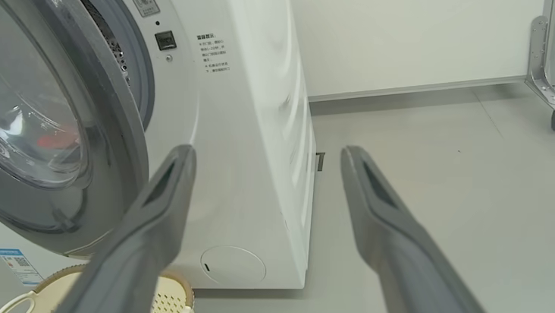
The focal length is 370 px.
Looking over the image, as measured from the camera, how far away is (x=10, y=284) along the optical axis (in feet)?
2.561

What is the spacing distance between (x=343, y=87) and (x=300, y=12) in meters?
0.240

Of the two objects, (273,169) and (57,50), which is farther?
(273,169)

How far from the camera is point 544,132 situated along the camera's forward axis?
2.956 ft

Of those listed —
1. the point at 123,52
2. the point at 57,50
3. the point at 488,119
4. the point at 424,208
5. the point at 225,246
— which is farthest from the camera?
the point at 488,119

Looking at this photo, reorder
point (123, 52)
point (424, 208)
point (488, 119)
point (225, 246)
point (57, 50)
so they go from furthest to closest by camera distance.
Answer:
1. point (488, 119)
2. point (424, 208)
3. point (225, 246)
4. point (123, 52)
5. point (57, 50)

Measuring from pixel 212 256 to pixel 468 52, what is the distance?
807mm

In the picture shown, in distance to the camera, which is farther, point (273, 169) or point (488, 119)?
point (488, 119)

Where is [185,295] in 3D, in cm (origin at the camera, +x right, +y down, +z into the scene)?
(-12.7, 18.9, 50.1)

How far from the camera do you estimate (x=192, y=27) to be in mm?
393

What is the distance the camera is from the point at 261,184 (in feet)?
1.651

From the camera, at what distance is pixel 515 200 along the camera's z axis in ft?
2.437

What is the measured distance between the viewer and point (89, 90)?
282mm

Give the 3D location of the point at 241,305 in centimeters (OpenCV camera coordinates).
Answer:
(-6.5, 25.9, 64.8)

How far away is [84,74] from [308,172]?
557mm

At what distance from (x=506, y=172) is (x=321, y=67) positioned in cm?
50.7

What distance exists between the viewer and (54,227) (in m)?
0.480

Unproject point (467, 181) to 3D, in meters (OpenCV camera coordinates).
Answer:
(0.401, 0.051, 0.813)

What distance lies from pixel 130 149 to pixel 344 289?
0.464 m

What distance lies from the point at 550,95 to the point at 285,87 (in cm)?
72.1

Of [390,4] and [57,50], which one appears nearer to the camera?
[57,50]

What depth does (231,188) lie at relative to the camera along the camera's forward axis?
20.22 inches

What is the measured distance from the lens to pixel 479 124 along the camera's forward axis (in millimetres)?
978
